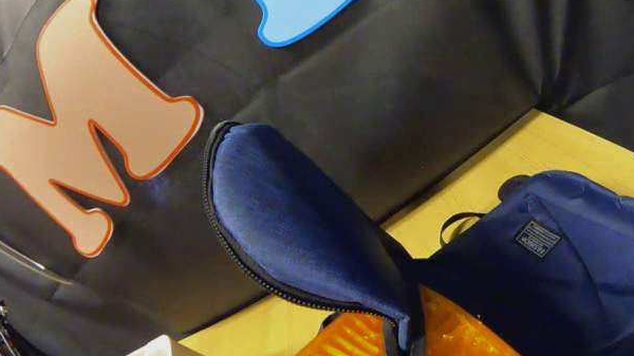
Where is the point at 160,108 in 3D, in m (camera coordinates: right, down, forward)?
(-0.195, -0.087, 0.372)

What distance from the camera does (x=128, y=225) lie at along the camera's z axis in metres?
0.454

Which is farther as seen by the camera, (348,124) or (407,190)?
(407,190)

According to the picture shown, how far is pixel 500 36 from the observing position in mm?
354

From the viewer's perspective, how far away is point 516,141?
424mm

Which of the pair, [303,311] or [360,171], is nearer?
[360,171]

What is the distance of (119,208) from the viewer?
43.6cm

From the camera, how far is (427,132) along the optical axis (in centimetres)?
42.1

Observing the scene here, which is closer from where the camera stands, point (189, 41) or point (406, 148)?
point (189, 41)

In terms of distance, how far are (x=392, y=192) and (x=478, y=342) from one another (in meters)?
0.391

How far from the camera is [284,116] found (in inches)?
15.36

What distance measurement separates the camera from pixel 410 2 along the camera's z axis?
331 mm

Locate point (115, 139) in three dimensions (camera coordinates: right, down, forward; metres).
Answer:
(-0.269, -0.046, 0.385)

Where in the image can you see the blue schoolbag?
(592,284)

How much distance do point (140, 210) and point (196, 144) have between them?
154 mm

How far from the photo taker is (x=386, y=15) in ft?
1.110

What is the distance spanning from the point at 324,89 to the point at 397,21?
12.4 centimetres

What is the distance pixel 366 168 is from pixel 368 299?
34.4 cm
